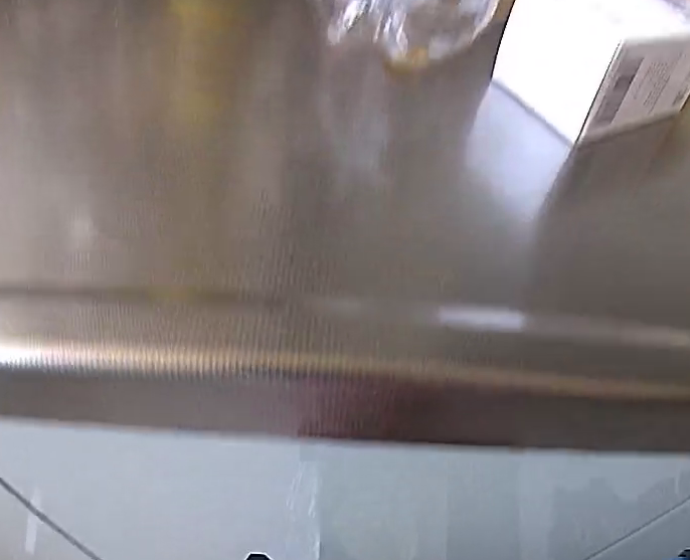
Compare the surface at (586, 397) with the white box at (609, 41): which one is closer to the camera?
The surface at (586, 397).
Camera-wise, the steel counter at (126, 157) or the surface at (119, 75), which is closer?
The steel counter at (126, 157).
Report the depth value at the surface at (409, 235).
16.5 cm.
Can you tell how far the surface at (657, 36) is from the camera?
17.3 cm.
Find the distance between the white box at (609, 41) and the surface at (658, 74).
3.3 cm.
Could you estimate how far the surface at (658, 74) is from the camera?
19.0 cm.
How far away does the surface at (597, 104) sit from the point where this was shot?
18.8 cm.
